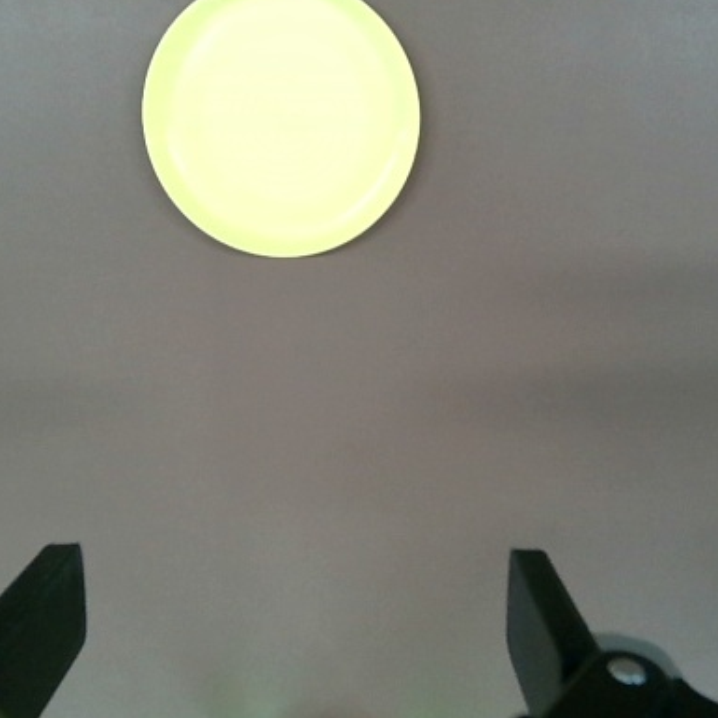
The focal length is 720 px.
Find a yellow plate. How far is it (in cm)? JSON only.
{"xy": [282, 116], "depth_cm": 49.5}
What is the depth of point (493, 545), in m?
0.564
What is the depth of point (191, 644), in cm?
59.1
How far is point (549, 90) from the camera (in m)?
0.492
